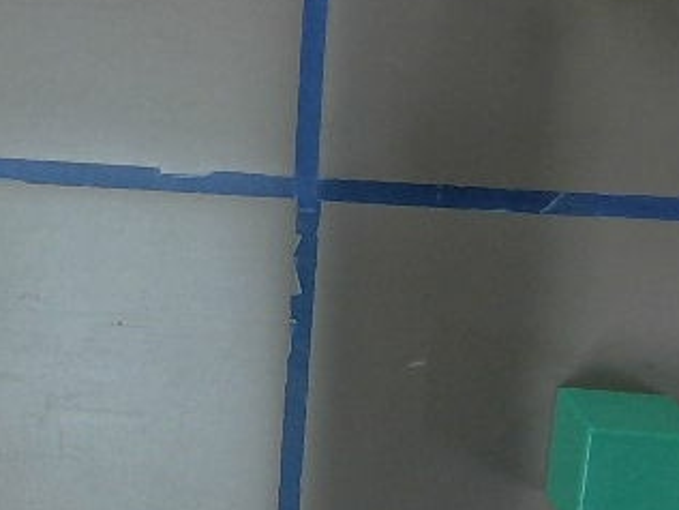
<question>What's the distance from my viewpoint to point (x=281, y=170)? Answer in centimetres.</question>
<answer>I'd say 41.8 cm.</answer>
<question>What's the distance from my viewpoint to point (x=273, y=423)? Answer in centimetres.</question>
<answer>I'd say 44.1 cm.</answer>
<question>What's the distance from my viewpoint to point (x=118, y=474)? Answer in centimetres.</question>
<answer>I'd say 44.3 cm.</answer>
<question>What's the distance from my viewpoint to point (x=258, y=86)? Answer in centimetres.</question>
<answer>I'd say 41.0 cm.</answer>
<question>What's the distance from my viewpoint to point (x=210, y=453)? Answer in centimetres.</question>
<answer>I'd say 44.3 cm.</answer>
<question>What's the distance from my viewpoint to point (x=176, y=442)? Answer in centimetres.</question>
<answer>I'd say 44.1 cm.</answer>
